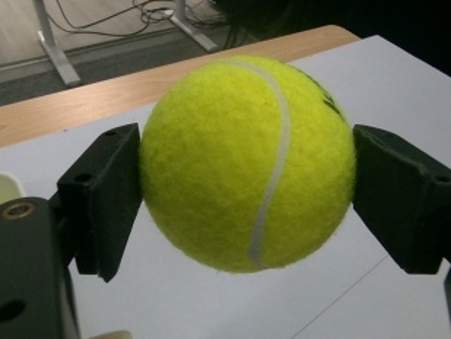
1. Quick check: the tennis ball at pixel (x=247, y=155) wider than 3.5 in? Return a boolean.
false
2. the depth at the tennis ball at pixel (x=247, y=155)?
roughly 2.6 in
